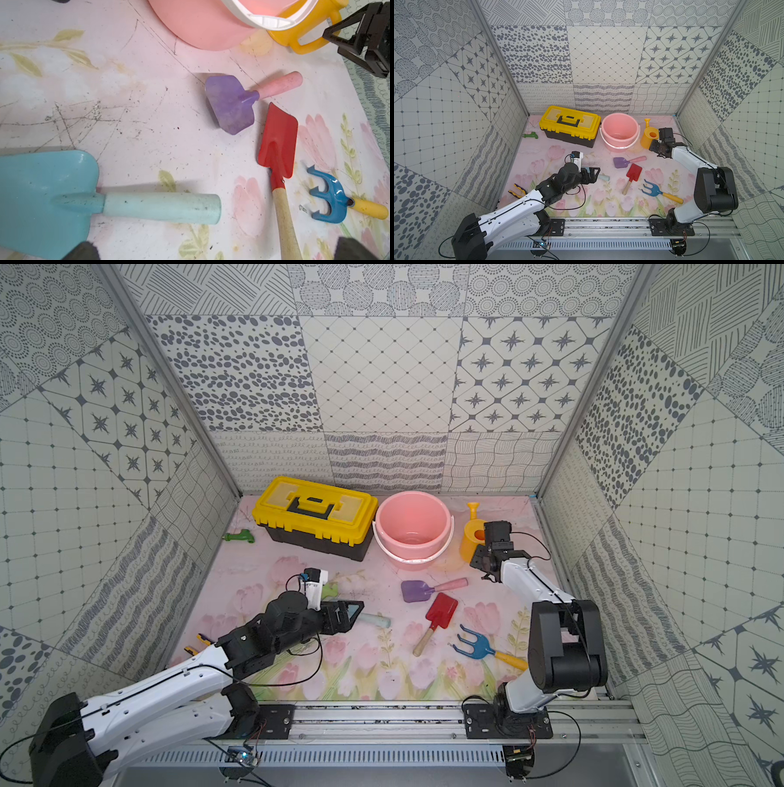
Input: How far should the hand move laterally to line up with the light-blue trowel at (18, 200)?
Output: Left: 13.6cm
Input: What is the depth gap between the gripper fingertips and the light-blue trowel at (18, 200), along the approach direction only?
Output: Roughly 6.6cm
